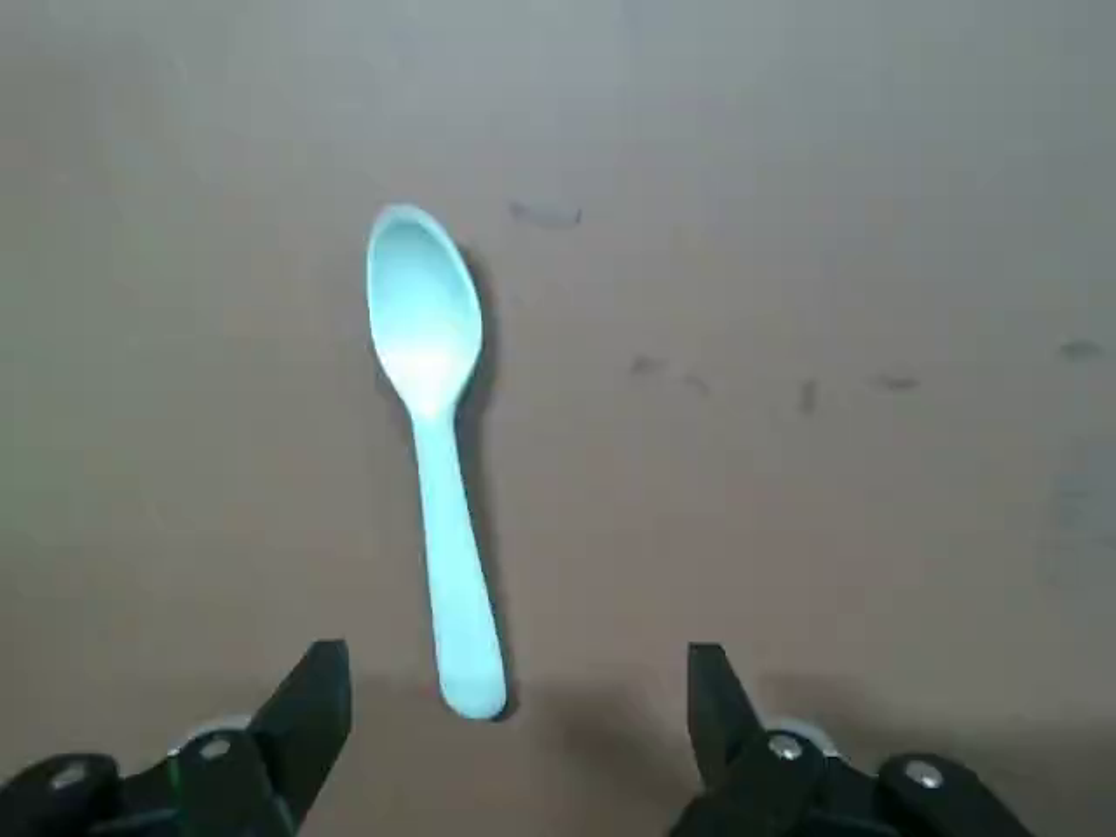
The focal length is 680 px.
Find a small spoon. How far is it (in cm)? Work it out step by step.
Position in the image: (438, 454)
Edges: (415, 209), (463, 716)
Span in the image = sqrt((463 - 415)^2 + (716 - 209)^2) = 509 px
Real span: about 15.4 cm
Distance = focal length * real span / span in the image = 680 * 15.4 / 509 = 20.6 cm
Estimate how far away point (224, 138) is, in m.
0.20
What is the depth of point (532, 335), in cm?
18.4
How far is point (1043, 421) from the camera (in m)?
0.15
